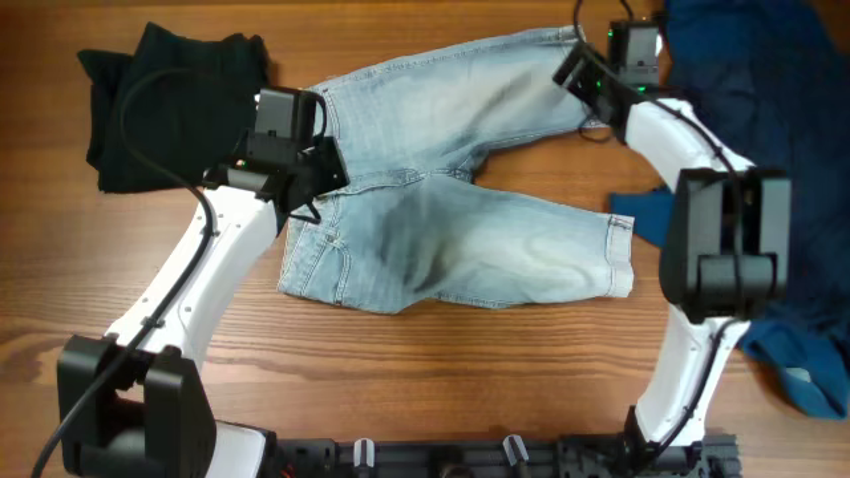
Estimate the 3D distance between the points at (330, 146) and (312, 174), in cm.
5.9
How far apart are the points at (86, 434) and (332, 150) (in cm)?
41.4
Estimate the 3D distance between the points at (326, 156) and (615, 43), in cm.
39.0
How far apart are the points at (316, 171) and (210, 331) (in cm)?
27.6
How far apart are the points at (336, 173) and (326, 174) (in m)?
0.013
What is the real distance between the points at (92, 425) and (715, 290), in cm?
51.0
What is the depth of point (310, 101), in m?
0.635
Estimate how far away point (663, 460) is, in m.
0.685
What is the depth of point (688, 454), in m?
0.680
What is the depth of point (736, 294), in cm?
54.0
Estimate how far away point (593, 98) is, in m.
0.859
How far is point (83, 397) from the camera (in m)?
0.418
